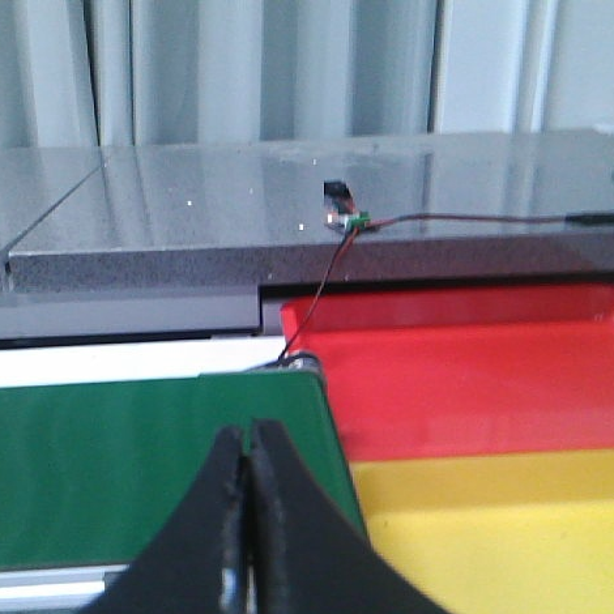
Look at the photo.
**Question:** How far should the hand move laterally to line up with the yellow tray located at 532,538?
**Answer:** 15.3 centimeters right

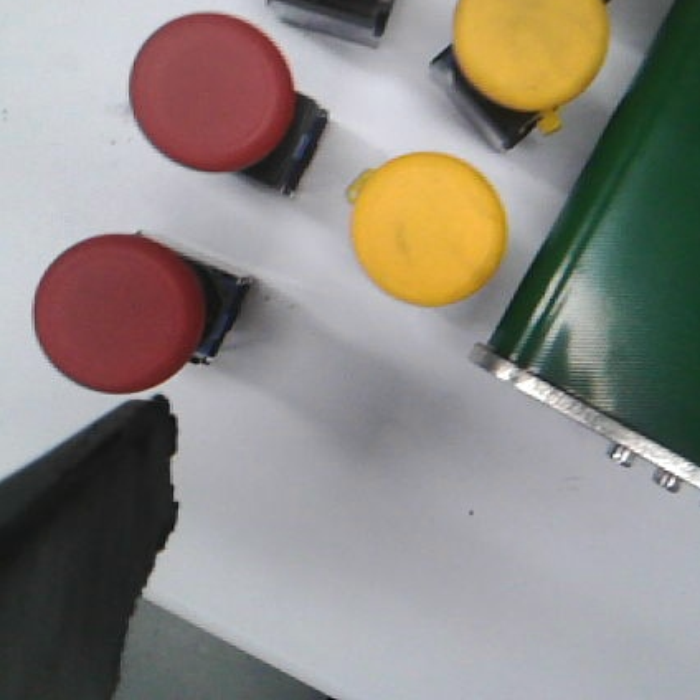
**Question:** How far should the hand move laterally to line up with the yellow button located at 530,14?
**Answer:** 2.1 centimeters right

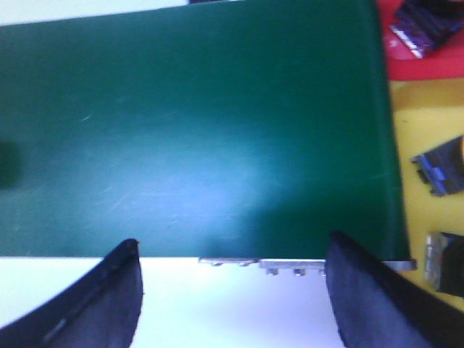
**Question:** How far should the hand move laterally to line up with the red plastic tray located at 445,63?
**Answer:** 13.5 centimeters right

